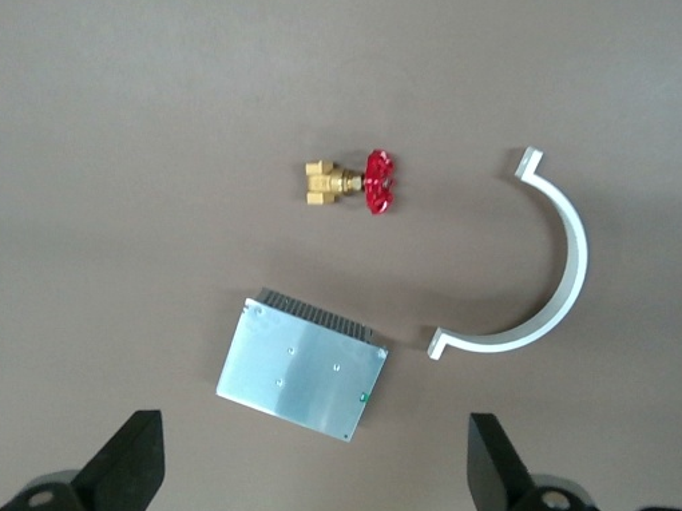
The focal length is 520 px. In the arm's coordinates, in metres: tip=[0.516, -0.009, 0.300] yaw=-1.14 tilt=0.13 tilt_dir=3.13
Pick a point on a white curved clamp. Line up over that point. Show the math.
White curved clamp: pixel (564, 296)
Where the gripper would land: (354, 245)
Error right in the image ~ 0.180 m
Error up in the image ~ -0.042 m
Image right, in the arm's axes = (cos(yaw), sin(yaw)) = (cos(-1.14), sin(-1.14)) = (0.418, -0.909)
Image up, in the arm's axes = (-sin(yaw), cos(yaw)) = (0.909, 0.418)
Move = error right * image right + error up * image up = 0.180 * (0.418, -0.909) + (-0.042) * (0.909, 0.418) = (0.037, -0.181) m
Goal = tip + move = (0.516, -0.009) + (0.037, -0.181) = (0.553, -0.190) m
Length of the move = sqrt(0.037**2 + (-0.181)**2) = 0.185 m
Lined up to begin with (within 0.02 m)? 0.185 >= 0.02, so no
